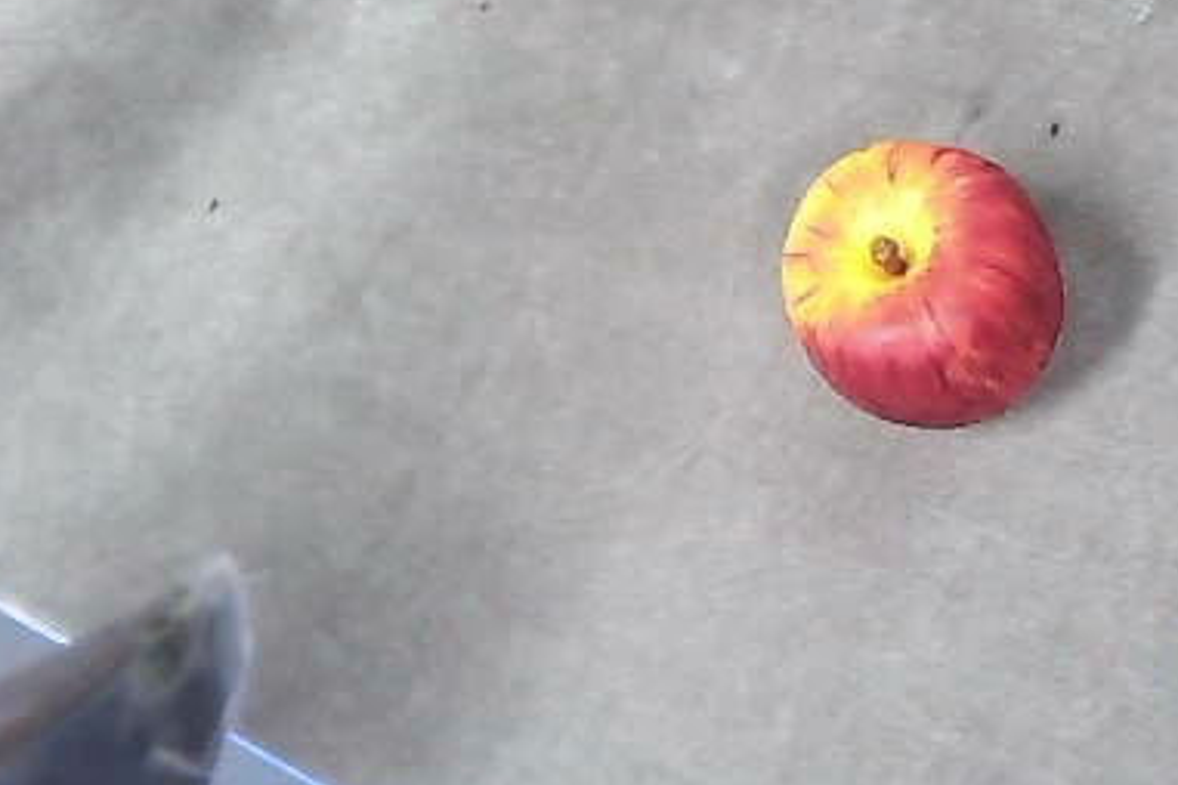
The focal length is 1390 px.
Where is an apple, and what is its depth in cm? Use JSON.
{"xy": [926, 292], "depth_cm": 33.0}
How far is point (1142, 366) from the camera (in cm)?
37.3
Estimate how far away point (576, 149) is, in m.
0.465
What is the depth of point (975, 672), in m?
0.356
